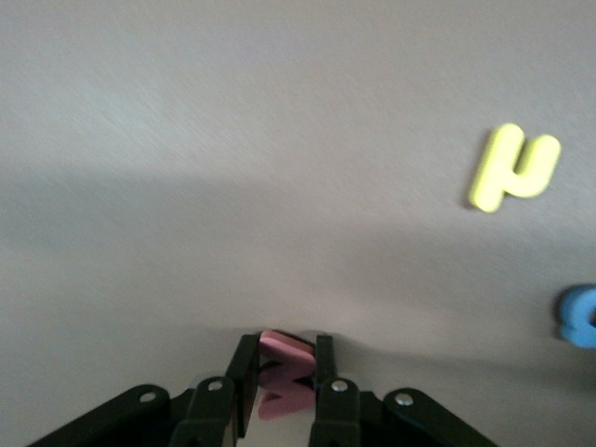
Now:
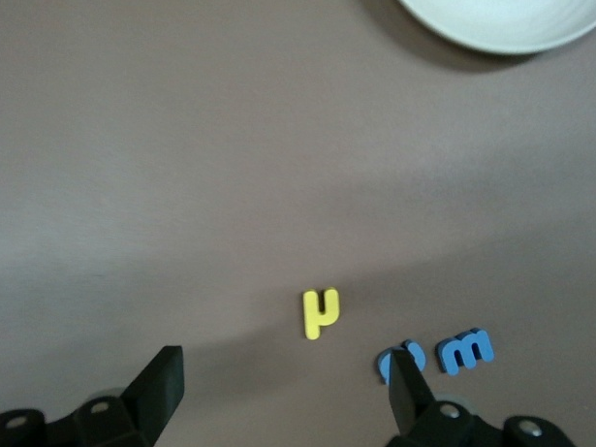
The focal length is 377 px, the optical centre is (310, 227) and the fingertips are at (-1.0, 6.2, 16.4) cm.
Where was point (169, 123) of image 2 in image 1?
out of view
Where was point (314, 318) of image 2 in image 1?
[501, 176]
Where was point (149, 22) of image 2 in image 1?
out of view
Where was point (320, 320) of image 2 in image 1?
[509, 183]
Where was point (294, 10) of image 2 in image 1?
out of view
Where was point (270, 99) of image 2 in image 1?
out of view
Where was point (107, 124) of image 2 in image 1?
out of view
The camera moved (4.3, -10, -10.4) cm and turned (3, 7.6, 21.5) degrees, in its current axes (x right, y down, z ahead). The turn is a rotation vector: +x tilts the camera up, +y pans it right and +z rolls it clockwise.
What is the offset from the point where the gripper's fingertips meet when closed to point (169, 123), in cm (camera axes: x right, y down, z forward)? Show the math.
Same point in image 1: out of view, so can't triangulate
Depth by eye ≈ 25.2 cm
Right of the camera = (x − centre x) × depth / focal length = (169 − 310) × 25.2 / 377 = -9.4 cm
Down from the camera = (y − centre y) × depth / focal length = (123 − 227) × 25.2 / 377 = -7.0 cm
Offset = (right, down, depth) − fingertips = (-9.4, -7.0, 25.2) − (-1.0, 6.2, 16.4) = (-8.4, -13.2, 8.8) cm
Would closing now pinch that exact spot? no
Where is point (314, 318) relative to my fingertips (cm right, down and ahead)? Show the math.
Same point in image 1: (501, 176)
Lens distortion: small
Corrected for the turn = (501, 176) rotated by (-3, -7.6, -21.5) degrees = (416, 144)
Disparity in y = 144 − 318 = -174 px
Pixels from centre = 144 − 227 = -83 px
Depth = (focal length × move down − pixels from centre × move ahead) / disparity = (377 × (-10) − (-83) × (-10.4)) / (-174) = (-3770 − 863.2) / (-174) = -4633.2 / (-174) = 26.6 cm
Right of the camera = (x − centre x) × depth / focal length = (314 − 310) × 26.6 / 377 = 0.3 cm
Down from the camera = (y − centre y) × depth / focal length = (318 − 227) × 26.6 / 377 = 6.4 cm
Offset = (right, down, depth) − fingertips = (0.3, 6.4, 26.6) − (-1.0, 6.2, 16.4) = (1.3, 0.2, 10.2) cm
Would closing now pinch that exact spot? no
